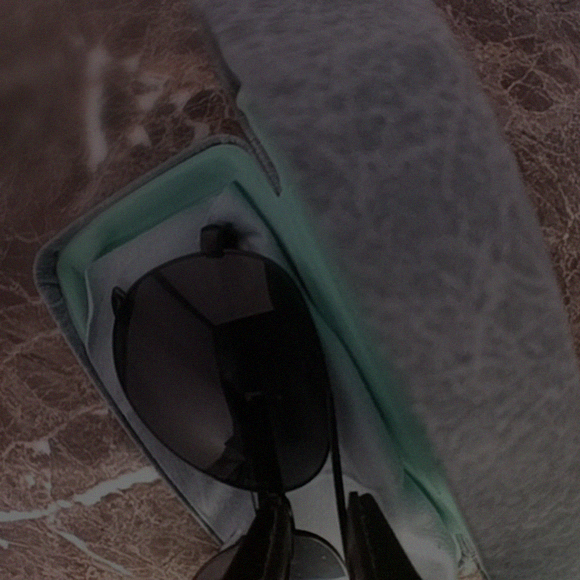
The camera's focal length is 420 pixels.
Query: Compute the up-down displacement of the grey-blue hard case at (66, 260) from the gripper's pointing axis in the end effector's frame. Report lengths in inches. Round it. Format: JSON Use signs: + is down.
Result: {"down_in": -2}
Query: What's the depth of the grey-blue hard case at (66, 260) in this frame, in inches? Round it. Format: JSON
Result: {"answer_in": 4}
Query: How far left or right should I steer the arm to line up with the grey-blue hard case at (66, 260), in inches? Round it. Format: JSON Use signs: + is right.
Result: {"right_in": -3}
